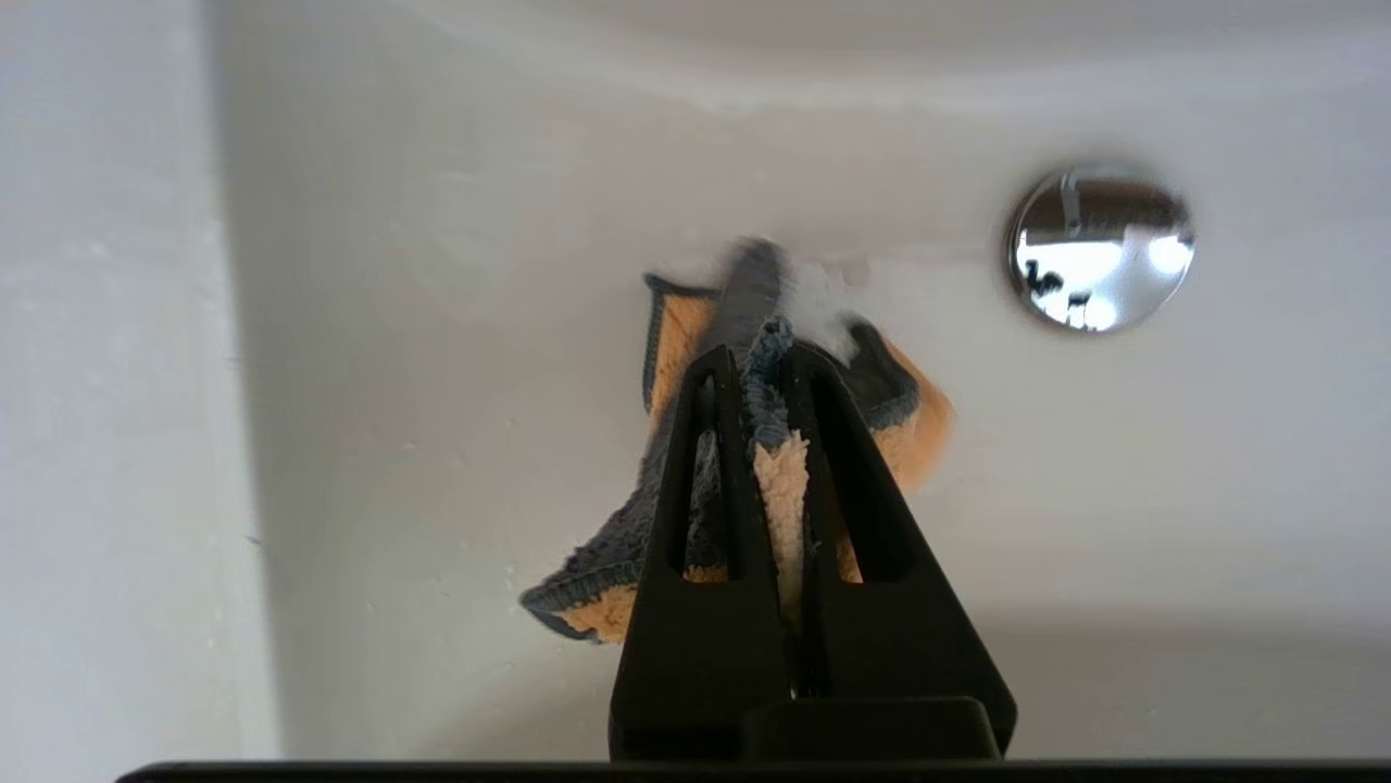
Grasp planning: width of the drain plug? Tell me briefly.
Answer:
Approximately 72 mm.
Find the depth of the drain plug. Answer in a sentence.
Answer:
Its depth is about 285 mm.
